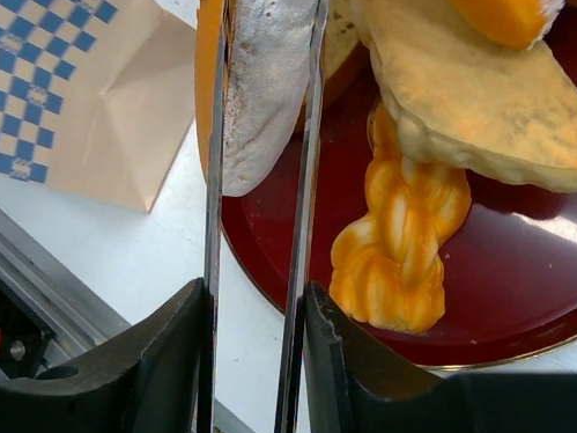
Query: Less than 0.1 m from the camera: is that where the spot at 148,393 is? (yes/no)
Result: yes
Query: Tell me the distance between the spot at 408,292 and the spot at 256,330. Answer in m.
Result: 0.123 m
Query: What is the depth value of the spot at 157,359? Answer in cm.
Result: 8.3 cm
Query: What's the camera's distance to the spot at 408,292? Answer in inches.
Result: 10.6 in
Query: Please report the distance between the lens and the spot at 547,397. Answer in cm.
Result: 3.3 cm
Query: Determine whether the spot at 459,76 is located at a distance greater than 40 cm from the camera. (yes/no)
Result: no
